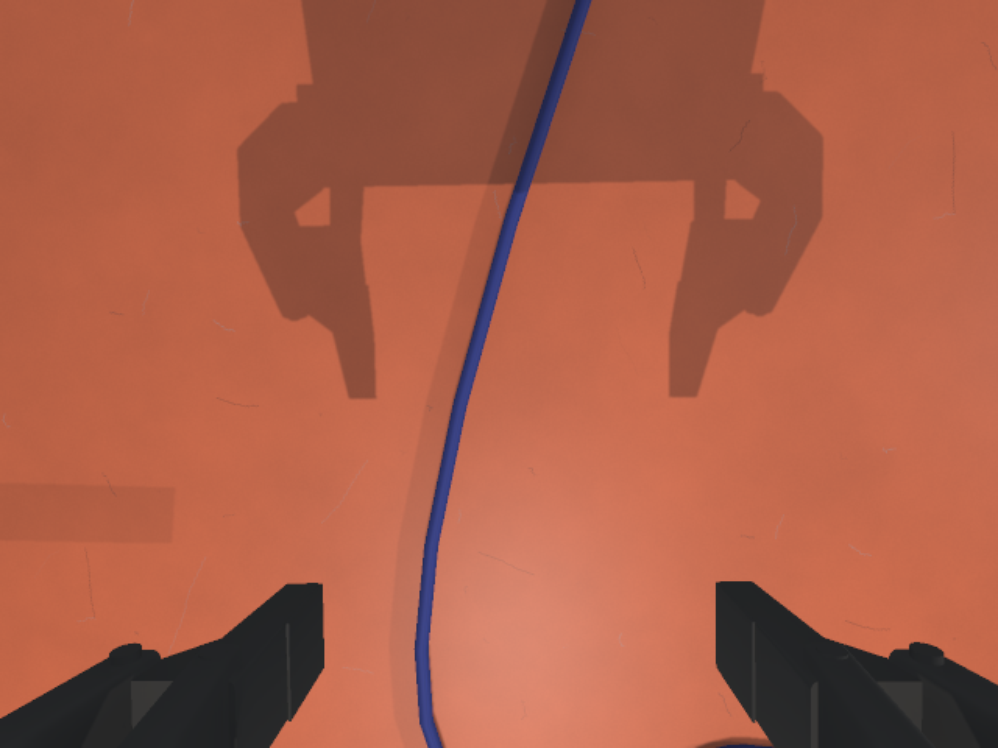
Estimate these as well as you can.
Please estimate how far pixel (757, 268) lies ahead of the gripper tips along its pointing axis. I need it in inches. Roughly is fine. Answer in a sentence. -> Measured along the approach axis, the fingertips are short of pixel (757, 268) by 3in.
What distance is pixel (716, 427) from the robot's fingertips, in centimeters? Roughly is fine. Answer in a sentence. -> The straight-line distance between the gripper tips and pixel (716, 427) is 11cm.
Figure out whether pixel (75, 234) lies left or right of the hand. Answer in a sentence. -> With the gripper as reference, pixel (75, 234) sits to the left.
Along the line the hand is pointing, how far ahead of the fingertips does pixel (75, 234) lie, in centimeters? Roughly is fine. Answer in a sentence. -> Looking down the gripper's axis, the fingertips are behind pixel (75, 234) by 7cm.
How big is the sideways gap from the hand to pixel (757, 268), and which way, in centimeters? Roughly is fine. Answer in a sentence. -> I need to move sideways to line up with pixel (757, 268), and the move is 8cm to the right.
